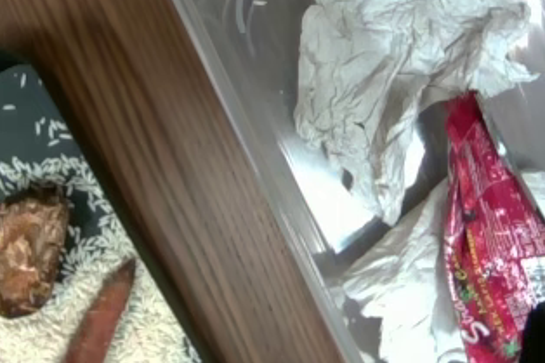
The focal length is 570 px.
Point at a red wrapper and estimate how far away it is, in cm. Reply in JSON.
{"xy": [505, 261], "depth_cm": 27.1}
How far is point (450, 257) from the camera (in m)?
0.274
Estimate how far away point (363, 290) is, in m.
0.282
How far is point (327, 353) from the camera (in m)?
0.321
